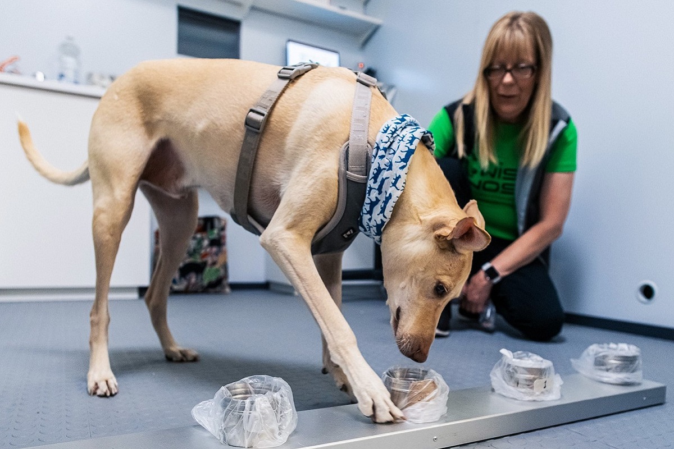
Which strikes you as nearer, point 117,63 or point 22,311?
point 22,311

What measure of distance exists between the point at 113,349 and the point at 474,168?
1.56 m

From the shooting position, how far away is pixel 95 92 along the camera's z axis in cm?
263

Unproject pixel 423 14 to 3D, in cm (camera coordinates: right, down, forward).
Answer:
(63, -153, 350)

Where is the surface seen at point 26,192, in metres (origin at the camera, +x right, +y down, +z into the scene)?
(-1.64, -0.17, 2.53)

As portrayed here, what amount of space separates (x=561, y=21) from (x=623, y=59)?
424mm

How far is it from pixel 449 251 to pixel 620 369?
624mm

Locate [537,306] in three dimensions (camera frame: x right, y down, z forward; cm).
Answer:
(80, 33, 192)

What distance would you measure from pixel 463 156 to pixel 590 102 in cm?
80

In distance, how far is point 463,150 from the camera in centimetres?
202

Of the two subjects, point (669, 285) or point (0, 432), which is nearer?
point (0, 432)

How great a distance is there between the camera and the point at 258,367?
1.35 meters

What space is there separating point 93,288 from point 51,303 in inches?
9.1

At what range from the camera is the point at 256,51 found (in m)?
3.71

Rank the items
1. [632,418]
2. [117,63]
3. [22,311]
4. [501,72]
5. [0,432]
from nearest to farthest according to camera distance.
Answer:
[0,432]
[632,418]
[501,72]
[22,311]
[117,63]

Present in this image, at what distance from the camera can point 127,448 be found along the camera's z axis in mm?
752

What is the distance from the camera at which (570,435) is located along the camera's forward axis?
95 centimetres

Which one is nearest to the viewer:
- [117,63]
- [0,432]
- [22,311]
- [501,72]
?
[0,432]

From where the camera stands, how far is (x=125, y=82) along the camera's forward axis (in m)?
1.26

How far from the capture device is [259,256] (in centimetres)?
363

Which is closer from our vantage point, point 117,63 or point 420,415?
point 420,415

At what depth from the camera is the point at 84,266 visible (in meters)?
2.63

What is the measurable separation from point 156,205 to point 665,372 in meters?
1.63
